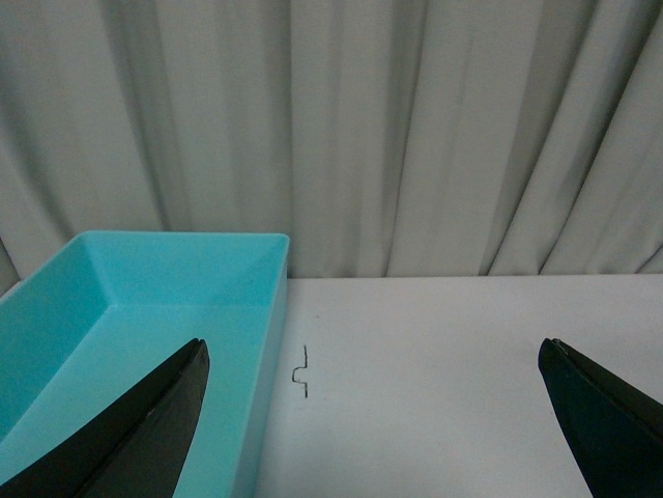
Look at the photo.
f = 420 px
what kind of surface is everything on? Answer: a plain white table
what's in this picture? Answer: a robot gripper's two dark fingers reach over a pale tabletop with an open container on the left, a small thin dark bent piece or mark near the middle, and a curtain behind.
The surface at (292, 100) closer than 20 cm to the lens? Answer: No.
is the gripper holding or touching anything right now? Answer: no, the fingers are open and there's nothing between them that it's gripping.
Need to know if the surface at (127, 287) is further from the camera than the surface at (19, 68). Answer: Yes.
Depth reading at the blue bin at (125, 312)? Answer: 49.8 cm.
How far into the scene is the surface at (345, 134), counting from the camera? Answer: 44.1 cm.
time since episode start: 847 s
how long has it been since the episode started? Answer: it's been 847 s since the episode started.
